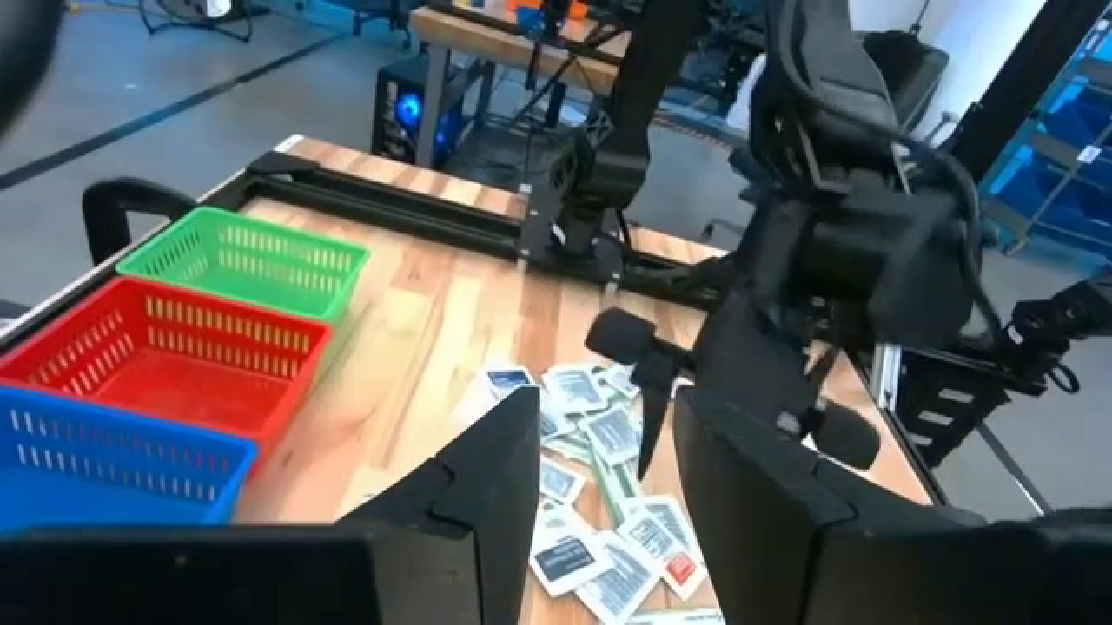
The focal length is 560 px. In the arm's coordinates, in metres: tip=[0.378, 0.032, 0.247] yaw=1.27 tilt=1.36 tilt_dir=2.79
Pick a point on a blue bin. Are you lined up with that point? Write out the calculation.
Blue bin: at (101, 466)
Spot straight below the gripper: below the picture
Offset right in the picture ≈ -0.235 m
Offset up in the picture ≈ 0.144 m
Picture right, in the arm's axes = (cos(yaw), sin(yaw)) = (cos(1.27), sin(1.27)) = (0.296, 0.955)
Picture up, in the arm's axes = (-sin(yaw), cos(yaw)) = (-0.955, 0.296)
Move = offset right · picture right + offset up · picture up = -0.235 · (0.296, 0.955) + 0.144 · (-0.955, 0.296) = (-0.207, -0.182) m
Goal = tip + move = (0.378, 0.032) + (-0.207, -0.182) = (0.171, -0.150) m
Distance to move = √((-0.207)² + (-0.182)²) = 0.276 m
Lined up (within 0.02 m)? 0.276 ≥ 0.02, so no
